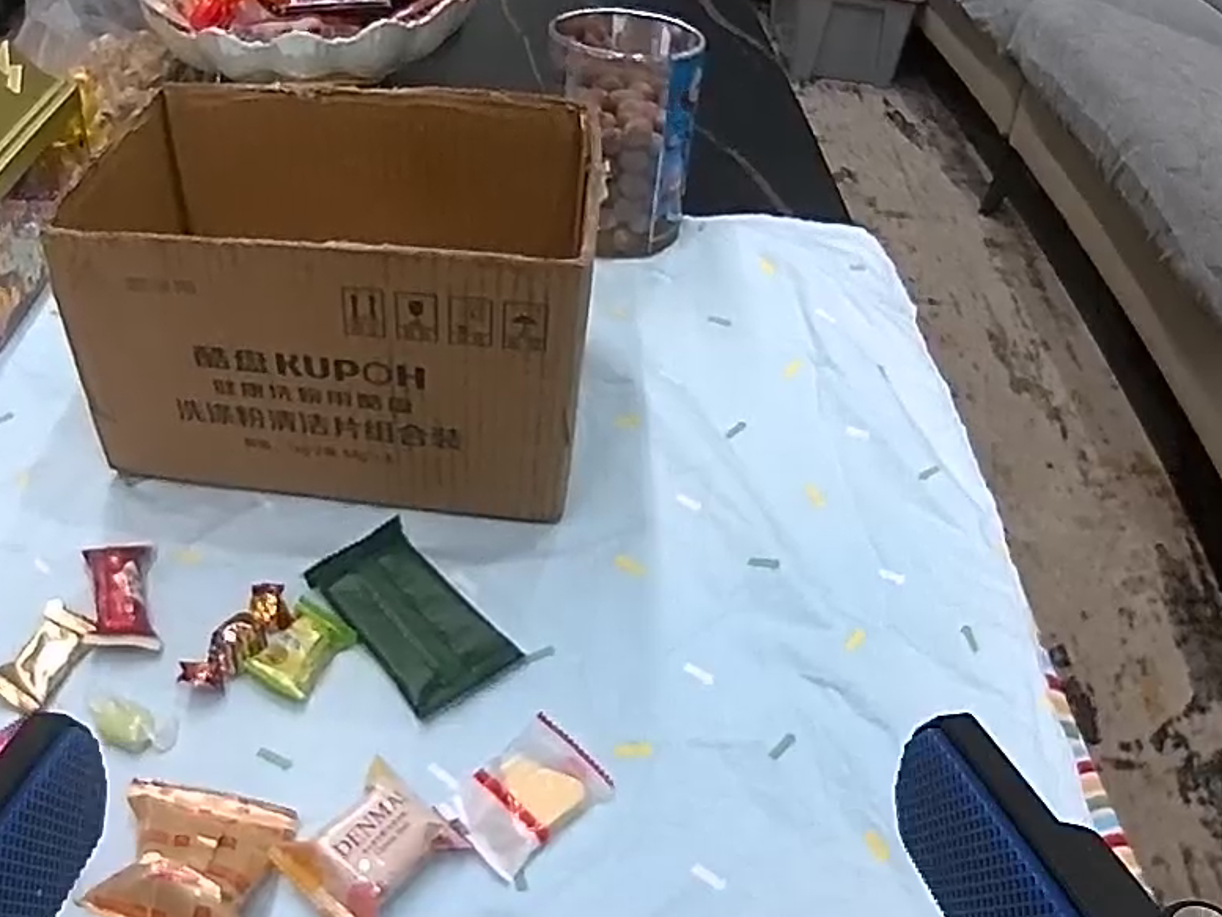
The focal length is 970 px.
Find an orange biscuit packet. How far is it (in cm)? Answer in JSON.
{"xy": [194, 867], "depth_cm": 29.9}
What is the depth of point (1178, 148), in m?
0.85
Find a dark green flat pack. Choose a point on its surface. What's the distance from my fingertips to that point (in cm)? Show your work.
Where the fingertips would meet: at (510, 698), depth ~ 12.9 cm
Dark green flat pack: at (419, 615), depth ~ 40.9 cm
Forward = object depth - fingertip depth = 40.9 - 12.9 = 28.0 cm
Right of the fingertips ~ -3.7 cm
Down from the fingertips ~ 4.2 cm
Straight-line distance = sqrt(forward**2 + right**2 + down**2) = sqrt(28.0**2 + (-3.7)**2 + 4.2**2) = 28.6 cm
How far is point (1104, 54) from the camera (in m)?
1.00
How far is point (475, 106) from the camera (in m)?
0.46
